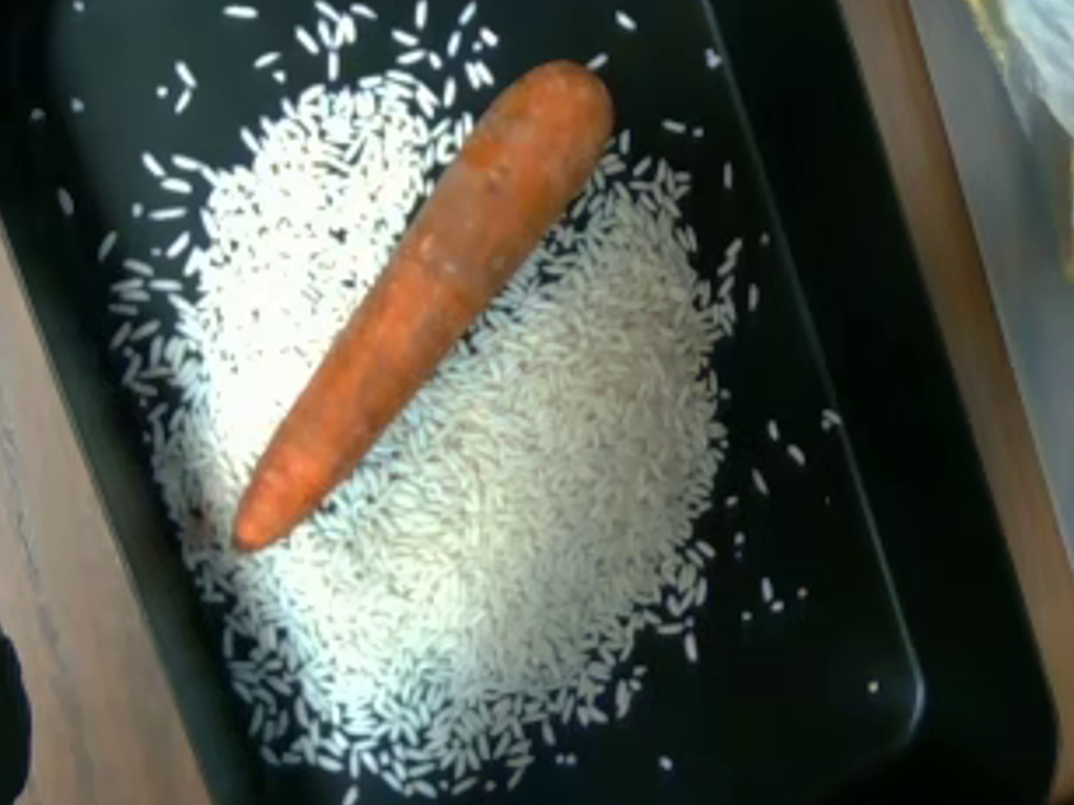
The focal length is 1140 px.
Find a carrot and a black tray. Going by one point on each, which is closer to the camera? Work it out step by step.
Carrot: at (512, 183), depth ≈ 25.0 cm
Black tray: at (851, 722), depth ≈ 30.4 cm
Compare the depths: 25.0 < 30.4
Answer: carrot
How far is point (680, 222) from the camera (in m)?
0.292
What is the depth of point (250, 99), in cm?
25.7
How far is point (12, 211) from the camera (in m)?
0.218
